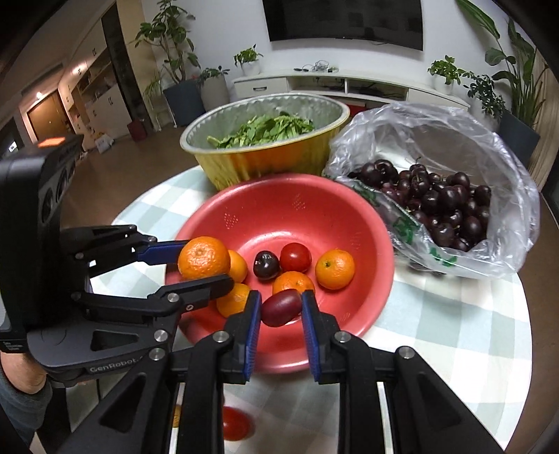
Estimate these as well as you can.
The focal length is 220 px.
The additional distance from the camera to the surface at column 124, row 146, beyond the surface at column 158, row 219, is 199.7 centimeters.
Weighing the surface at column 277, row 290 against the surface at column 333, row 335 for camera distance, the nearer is the surface at column 333, row 335.
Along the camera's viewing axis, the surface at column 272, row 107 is 35.3 centimeters out.
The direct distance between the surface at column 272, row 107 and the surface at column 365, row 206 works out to 29.9 centimeters.
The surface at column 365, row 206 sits 18.5 centimeters from the camera.
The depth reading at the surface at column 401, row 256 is 21.1 centimeters.
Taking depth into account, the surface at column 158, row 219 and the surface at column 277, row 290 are 24.6 centimeters apart.
